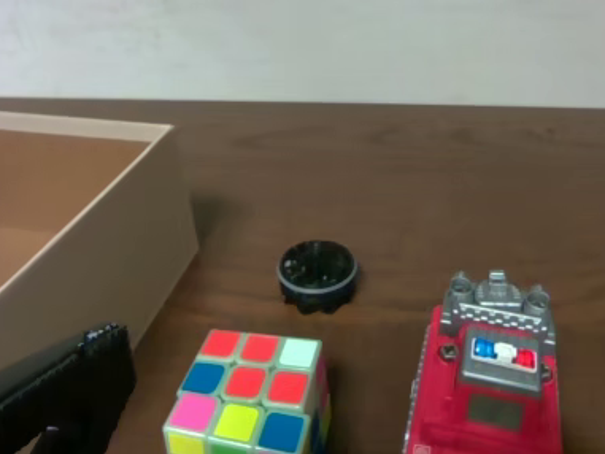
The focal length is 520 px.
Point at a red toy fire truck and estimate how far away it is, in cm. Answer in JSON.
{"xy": [485, 411], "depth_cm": 20.9}
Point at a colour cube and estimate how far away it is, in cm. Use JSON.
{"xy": [248, 423], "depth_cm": 20.3}
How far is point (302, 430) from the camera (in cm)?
20.2
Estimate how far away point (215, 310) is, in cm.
33.2
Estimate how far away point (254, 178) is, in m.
0.469
